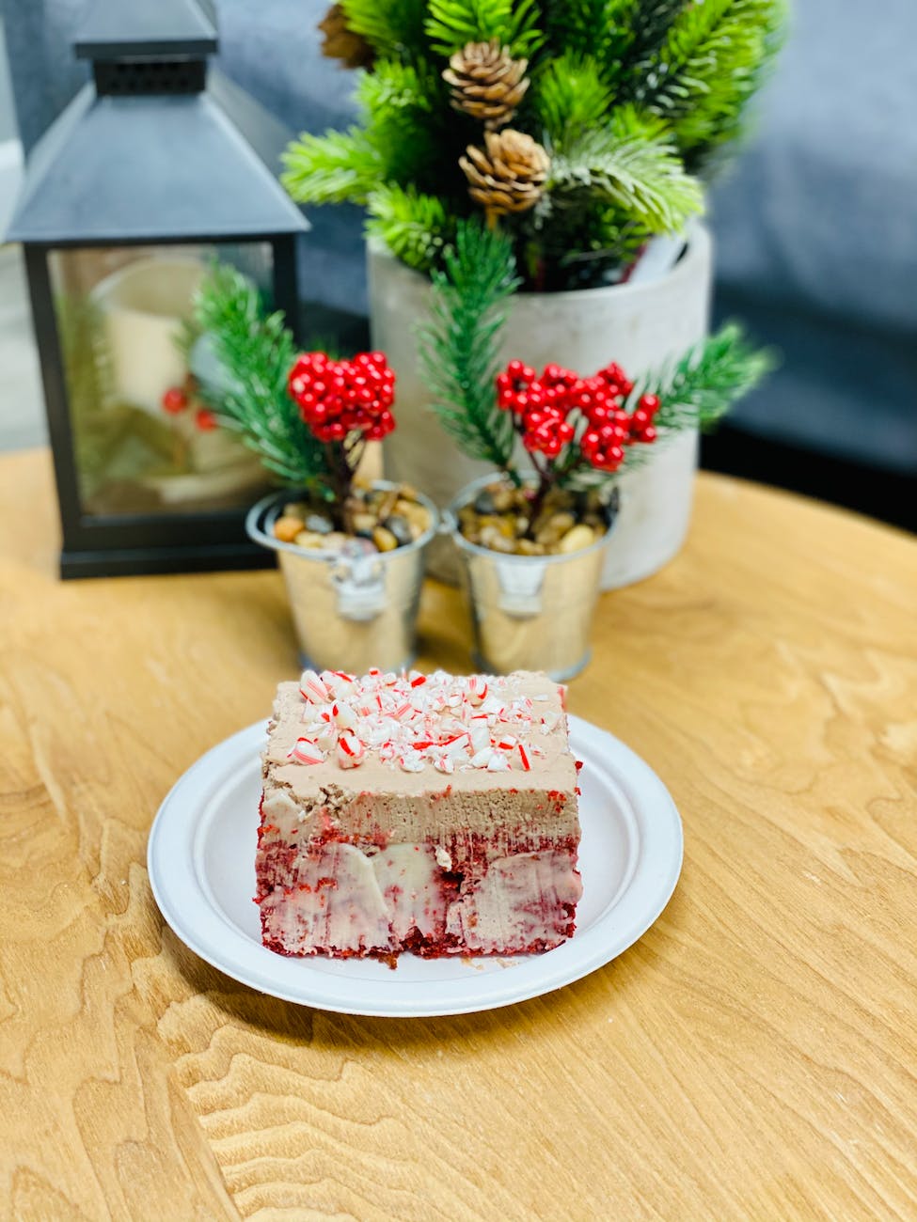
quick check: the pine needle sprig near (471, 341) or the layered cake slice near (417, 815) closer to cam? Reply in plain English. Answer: Comparing the pine needle sprig near (471, 341) and the layered cake slice near (417, 815), the smaller distance from the camera belongs to the layered cake slice.
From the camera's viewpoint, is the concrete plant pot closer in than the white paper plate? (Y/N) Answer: N.
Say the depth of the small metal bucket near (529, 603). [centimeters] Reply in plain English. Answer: Relative to the camera, the small metal bucket near (529, 603) sits at a depth of 81.2cm.
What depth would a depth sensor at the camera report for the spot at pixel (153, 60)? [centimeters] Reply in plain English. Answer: The photo places the spot at pixel (153, 60) at a depth of 83.1cm.
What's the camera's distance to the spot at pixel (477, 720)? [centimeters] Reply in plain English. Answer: The spot at pixel (477, 720) lies at roughly 69.1cm from the camera.
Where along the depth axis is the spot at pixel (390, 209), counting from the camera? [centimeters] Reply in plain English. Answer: Looking through the camera, the spot at pixel (390, 209) is about 81.7cm away.
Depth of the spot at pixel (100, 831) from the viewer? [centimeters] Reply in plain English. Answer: Measured from the camera, the spot at pixel (100, 831) is 75.2cm away.
